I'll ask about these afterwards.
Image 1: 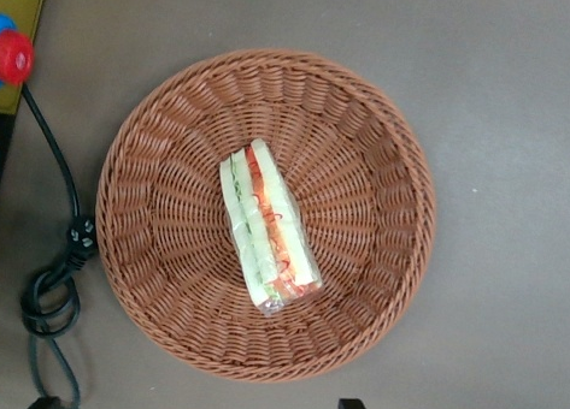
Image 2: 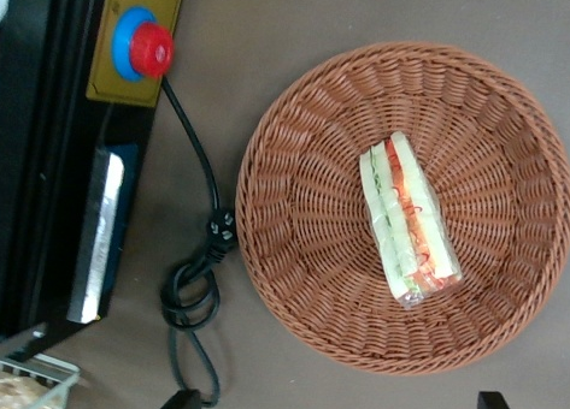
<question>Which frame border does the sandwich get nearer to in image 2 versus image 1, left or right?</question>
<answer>right</answer>
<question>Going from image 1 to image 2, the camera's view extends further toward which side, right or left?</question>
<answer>left</answer>
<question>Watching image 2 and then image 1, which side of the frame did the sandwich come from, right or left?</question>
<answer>right</answer>
